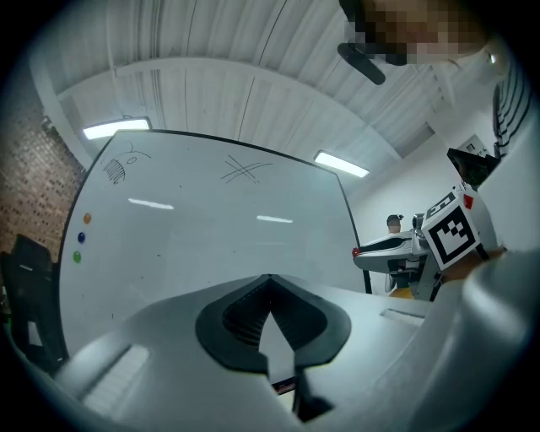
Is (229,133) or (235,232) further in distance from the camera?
(229,133)

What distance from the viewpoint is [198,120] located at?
4.282ft

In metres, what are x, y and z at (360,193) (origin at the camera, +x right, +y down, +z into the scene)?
(2.366, -0.563, 2.903)

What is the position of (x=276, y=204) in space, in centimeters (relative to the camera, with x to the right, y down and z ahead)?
(2.1, -3.7, 44.3)

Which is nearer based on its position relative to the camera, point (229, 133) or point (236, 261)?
point (236, 261)

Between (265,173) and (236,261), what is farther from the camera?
(265,173)

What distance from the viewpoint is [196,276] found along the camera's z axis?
0.874 feet

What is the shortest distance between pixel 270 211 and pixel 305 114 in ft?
5.82

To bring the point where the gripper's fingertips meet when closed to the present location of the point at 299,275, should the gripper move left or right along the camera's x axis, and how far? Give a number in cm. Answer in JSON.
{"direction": "right", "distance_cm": 8.5}

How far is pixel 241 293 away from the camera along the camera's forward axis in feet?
0.24

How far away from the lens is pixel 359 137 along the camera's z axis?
1.66 meters

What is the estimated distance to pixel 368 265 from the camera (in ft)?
0.56

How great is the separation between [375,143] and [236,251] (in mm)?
2812

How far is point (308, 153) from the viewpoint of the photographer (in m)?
2.12

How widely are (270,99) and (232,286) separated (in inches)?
73.42

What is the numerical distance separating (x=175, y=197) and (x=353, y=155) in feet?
9.24

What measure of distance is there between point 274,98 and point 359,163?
6.900 feet

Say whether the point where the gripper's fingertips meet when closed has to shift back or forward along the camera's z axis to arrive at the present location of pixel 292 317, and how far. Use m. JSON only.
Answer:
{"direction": "back", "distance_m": 0.035}

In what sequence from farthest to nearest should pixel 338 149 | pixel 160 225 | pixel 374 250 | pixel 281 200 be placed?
1. pixel 338 149
2. pixel 281 200
3. pixel 160 225
4. pixel 374 250

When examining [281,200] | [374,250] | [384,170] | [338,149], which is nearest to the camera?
[374,250]

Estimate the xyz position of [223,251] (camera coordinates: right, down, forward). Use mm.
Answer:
(-124, 97, 316)

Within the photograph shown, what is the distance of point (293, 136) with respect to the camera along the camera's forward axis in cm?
178.3

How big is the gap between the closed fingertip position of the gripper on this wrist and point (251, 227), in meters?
0.27

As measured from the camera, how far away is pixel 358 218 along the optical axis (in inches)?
112.93

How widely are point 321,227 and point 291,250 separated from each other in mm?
174

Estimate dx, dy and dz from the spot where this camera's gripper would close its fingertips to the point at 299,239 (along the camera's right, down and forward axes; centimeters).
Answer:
(9.4, 3.0, 31.6)

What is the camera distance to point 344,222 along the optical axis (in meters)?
0.57
